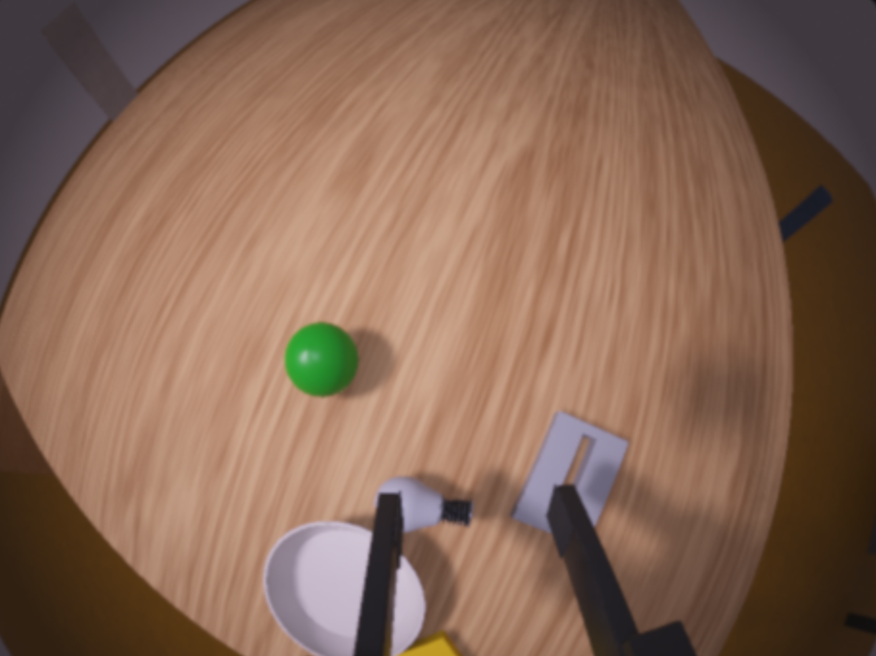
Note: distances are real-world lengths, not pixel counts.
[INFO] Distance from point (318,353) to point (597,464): 165 mm
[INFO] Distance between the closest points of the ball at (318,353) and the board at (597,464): 112 mm
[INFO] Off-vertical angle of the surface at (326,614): 89 deg
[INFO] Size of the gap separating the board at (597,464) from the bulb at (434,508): 23 mm
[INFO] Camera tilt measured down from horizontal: 71 deg
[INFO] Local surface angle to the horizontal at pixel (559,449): 1 deg
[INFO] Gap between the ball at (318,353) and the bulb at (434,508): 54 mm
